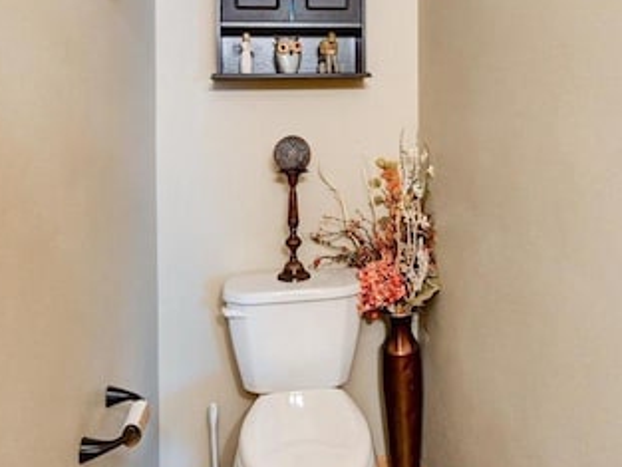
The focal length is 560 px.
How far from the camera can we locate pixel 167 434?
208cm

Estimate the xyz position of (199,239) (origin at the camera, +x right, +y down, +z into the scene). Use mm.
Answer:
(-389, 23, 2047)

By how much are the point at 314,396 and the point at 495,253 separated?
29.8 inches

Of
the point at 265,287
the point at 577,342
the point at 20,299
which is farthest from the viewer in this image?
the point at 265,287

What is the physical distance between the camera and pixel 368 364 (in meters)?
2.13

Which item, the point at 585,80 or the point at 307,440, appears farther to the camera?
the point at 307,440

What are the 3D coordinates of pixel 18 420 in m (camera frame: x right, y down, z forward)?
(-0.41, 0.27, 0.83)

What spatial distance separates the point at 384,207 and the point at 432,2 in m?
0.71

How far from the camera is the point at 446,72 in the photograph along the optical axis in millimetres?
1750

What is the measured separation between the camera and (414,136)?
2.07m

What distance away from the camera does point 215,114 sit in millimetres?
2026

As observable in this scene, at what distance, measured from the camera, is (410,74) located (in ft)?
6.79

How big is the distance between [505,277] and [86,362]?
0.94 m

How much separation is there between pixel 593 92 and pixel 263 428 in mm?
1226

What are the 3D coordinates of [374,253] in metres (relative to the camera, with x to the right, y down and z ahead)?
(0.23, 0.07, 2.01)

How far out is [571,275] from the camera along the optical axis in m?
1.03

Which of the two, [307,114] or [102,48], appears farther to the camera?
[307,114]

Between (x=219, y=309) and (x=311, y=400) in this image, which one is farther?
(x=219, y=309)

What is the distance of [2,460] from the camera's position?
0.77 m

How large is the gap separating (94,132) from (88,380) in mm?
524

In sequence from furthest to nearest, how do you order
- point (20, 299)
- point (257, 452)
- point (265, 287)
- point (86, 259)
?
point (265, 287) → point (257, 452) → point (86, 259) → point (20, 299)

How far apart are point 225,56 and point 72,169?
3.38ft

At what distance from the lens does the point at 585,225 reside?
38.5 inches
